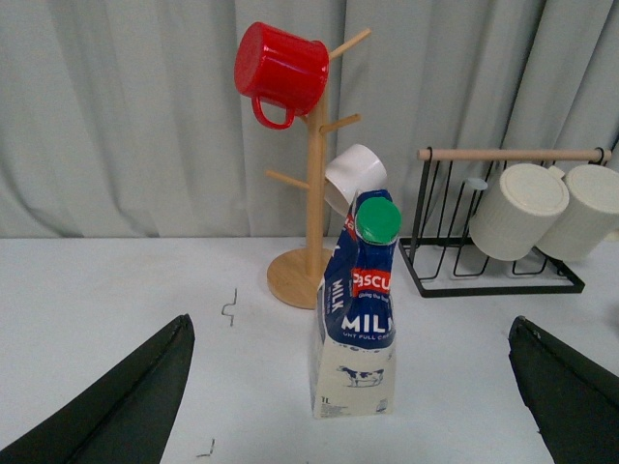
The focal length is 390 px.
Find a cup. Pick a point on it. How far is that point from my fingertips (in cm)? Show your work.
Where the fingertips would meet: at (343, 319), depth: about 10.2 cm
Cup: at (280, 67), depth: about 34.5 cm
Ahead = object depth - fingertip depth = 34.5 - 10.2 = 24.3 cm
Right of the fingertips: about -3.5 cm
Down from the fingertips: about -17.5 cm
Straight-line distance = sqrt(ahead^2 + right^2 + down^2) = sqrt(24.3^2 + (-3.5)^2 + (-17.5)^2) = 30.1 cm
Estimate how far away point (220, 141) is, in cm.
51.6
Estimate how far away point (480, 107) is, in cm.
50.4
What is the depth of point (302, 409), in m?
0.364
